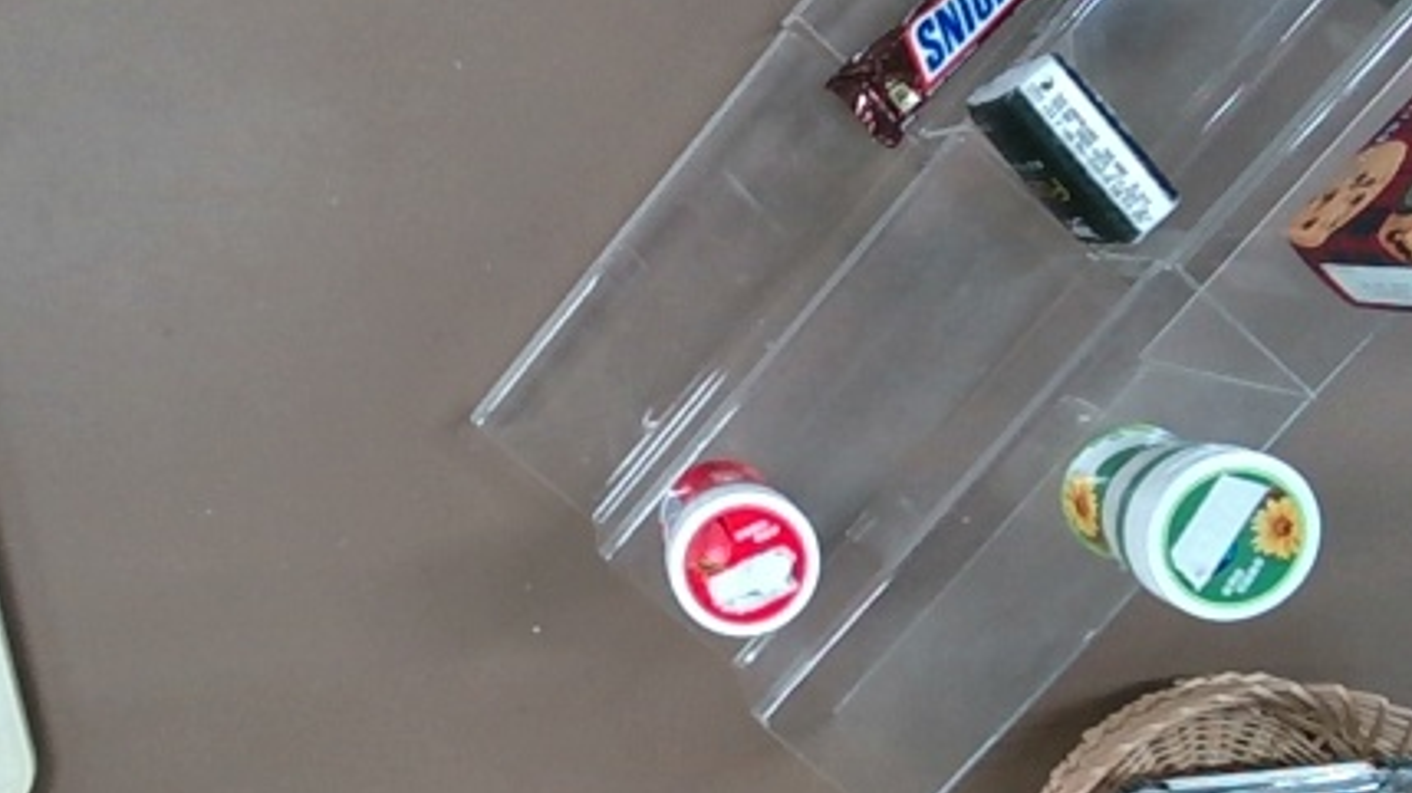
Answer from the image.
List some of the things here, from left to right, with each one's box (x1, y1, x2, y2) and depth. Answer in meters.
white red-labeled container: [662, 461, 820, 638]; 0.416 m
small black box: [968, 56, 1178, 243]; 0.421 m
white red-labeled container: [1060, 424, 1323, 622]; 0.390 m

